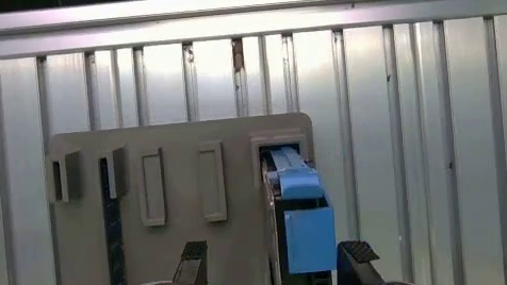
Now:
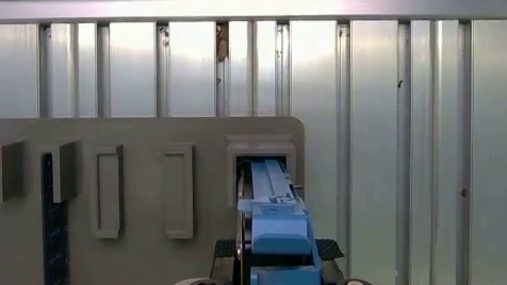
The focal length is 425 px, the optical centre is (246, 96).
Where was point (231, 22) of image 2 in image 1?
[244, 38]
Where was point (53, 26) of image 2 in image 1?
[96, 52]
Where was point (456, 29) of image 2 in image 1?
[431, 28]
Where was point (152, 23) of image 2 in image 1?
[179, 44]
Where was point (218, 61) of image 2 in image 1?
[236, 71]
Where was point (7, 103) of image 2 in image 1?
[62, 121]
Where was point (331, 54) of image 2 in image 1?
[329, 58]
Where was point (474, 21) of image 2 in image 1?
[446, 21]
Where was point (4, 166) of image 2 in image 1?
[68, 172]
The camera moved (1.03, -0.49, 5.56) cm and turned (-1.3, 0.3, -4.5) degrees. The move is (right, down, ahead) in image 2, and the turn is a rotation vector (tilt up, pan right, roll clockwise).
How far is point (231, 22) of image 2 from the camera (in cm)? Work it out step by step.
Same point in image 1: (244, 38)
Lens distortion: small
Corrected for the turn = (244, 38) rotated by (1.3, -0.3, 4.5) degrees = (247, 28)
Disparity in x = 247 - 231 = 16 px
Pixels from centre = 247 - 246 = 1 px
Depth = (focal length × move right - pixels from centre × move ahead) / disparity = (425 × 1.03 - 1 × 5.56) / 16 = (437.75 - 5.56) / 16 = 432.19 / 16 = 27.0 cm
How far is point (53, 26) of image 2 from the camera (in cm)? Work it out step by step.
Same point in image 1: (96, 52)
Lens distortion: small
Corrected for the turn = (96, 52) rotated by (1.3, -0.3, 4.5) degrees = (97, 30)
Disparity in x = 97 - 53 = 44 px
Pixels from centre = 97 - 246 = -149 px
Depth = (focal length × move right - pixels from centre × move ahead) / disparity = (425 × 1.03 - (-149) × 5.56) / 44 = (437.75 - (-828.44)) / 44 = 1266.19 / 44 = 28.8 cm
